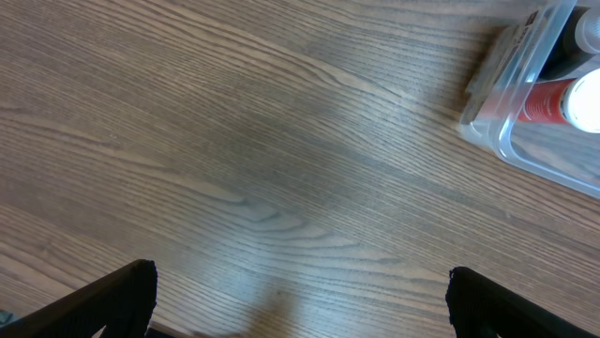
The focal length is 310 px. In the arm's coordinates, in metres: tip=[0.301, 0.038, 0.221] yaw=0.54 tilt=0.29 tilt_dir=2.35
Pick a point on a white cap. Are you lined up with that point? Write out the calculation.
White cap: at (582, 95)
Where the gripper would land: (315, 165)
Gap right in the image ≈ 0.145 m
Gap up in the image ≈ 0.063 m
Image right, in the arm's axes = (cos(yaw), sin(yaw)) = (cos(0.54), sin(0.54)) = (0.858, 0.514)
Image up, in the arm's axes = (-sin(yaw), cos(yaw)) = (-0.514, 0.858)
Move = gap right · image right + gap up · image up = 0.145 · (0.858, 0.514) + 0.063 · (-0.514, 0.858) = (0.092, 0.129) m
Goal = tip + move = (0.301, 0.038) + (0.092, 0.129) = (0.393, 0.167) m
Length of the move = √(0.092² + 0.129²) = 0.158 m
Lined up (within 0.02 m)? 0.158 ≥ 0.02, so no
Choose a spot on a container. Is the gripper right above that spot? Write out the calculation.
Container: at (550, 149)
Where the gripper would land: (315, 165)
Gap right in the image ≈ 0.233 m
Gap up in the image ≈ 0.021 m
Image right, in the arm's axes = (cos(yaw), sin(yaw)) = (cos(0.54), sin(0.54)) = (0.858, 0.514)
Image up, in the arm's axes = (-sin(yaw), cos(yaw)) = (-0.514, 0.858)
Move = gap right · image right + gap up · image up = 0.233 · (0.858, 0.514) + 0.021 · (-0.514, 0.858) = (0.189, 0.138) m
Goal = tip + move = (0.301, 0.038) + (0.189, 0.138) = (0.490, 0.176) m
Length of the move = √(0.189² + 0.138²) = 0.234 m
Lined up (within 0.02 m)? 0.234 ≥ 0.02, so no
